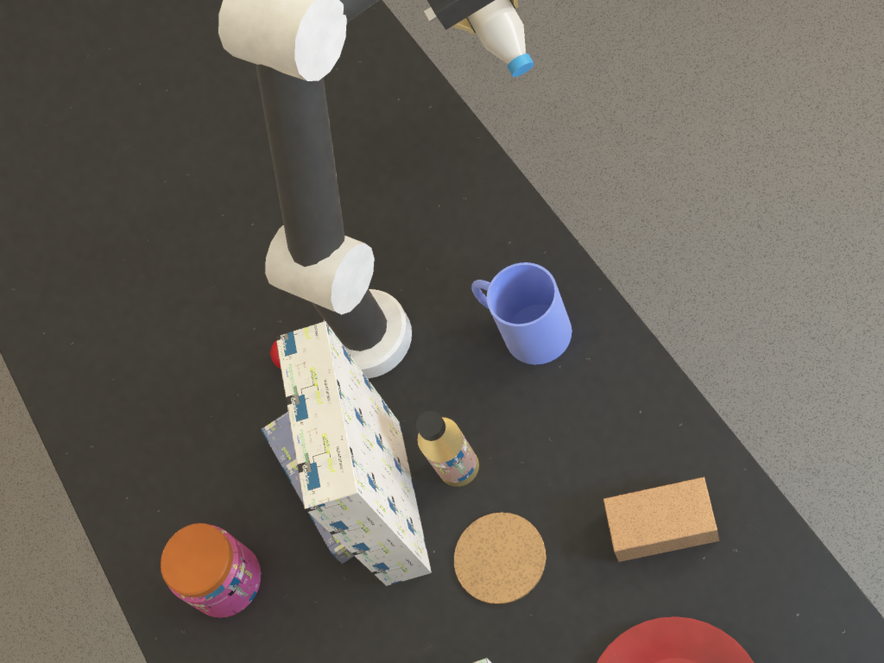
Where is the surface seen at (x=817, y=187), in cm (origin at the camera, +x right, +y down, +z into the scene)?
(71.0, -27.2, 252.4)

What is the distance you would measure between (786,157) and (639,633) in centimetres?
140.9

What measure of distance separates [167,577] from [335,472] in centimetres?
31.7

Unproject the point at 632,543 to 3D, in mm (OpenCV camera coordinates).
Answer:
(203, 226, 1424)

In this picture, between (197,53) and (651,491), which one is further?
(197,53)

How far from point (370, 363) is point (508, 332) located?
184 millimetres

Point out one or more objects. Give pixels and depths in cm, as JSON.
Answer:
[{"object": "jar", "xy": [211, 570], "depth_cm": 146.9}, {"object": "box", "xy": [350, 456], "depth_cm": 128.1}]

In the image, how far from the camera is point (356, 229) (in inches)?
68.24

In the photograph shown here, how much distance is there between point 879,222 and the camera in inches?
96.97

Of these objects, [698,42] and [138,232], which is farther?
[698,42]

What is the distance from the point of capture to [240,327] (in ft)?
5.61

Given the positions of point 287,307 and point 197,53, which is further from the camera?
point 197,53

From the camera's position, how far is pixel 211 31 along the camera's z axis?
1.94m

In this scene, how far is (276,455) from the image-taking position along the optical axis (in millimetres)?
1575

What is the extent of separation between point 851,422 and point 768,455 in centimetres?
15.3

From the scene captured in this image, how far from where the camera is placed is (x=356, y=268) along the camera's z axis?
146.9cm

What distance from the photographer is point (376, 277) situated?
5.557 feet

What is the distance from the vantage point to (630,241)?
2.57m
